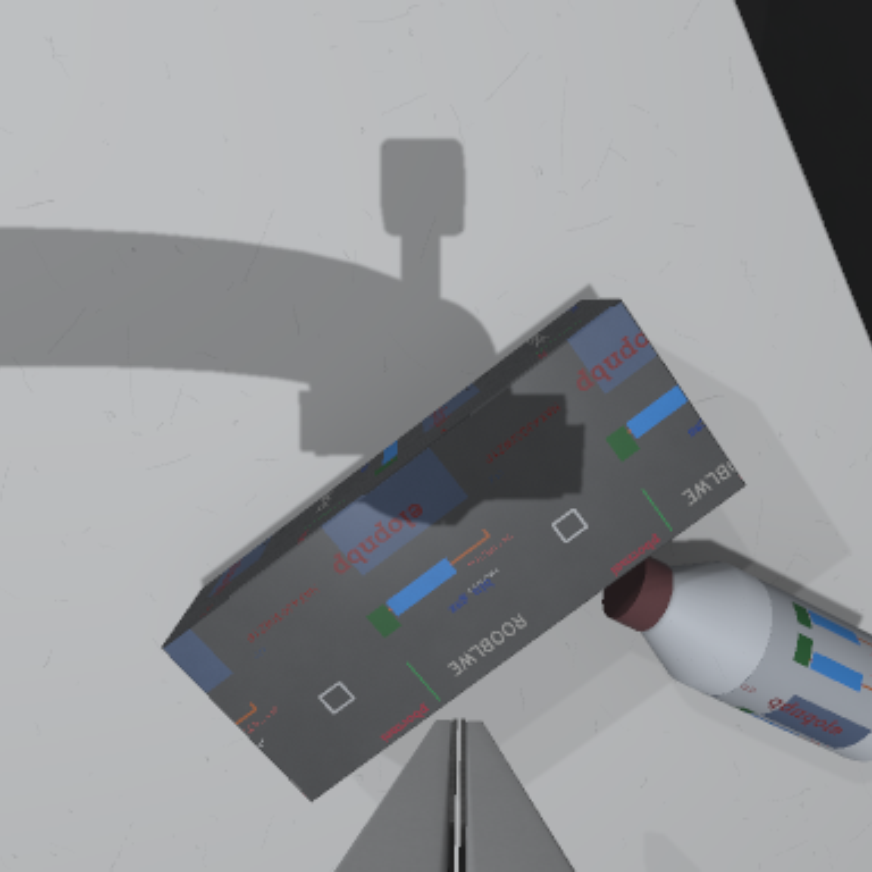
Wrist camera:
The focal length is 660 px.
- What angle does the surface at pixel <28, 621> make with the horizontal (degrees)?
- 0°
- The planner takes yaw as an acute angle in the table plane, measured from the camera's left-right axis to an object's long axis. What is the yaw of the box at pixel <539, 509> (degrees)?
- 37°
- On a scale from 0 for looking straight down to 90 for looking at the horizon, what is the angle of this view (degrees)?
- 12°
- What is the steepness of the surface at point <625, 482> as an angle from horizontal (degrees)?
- 0°
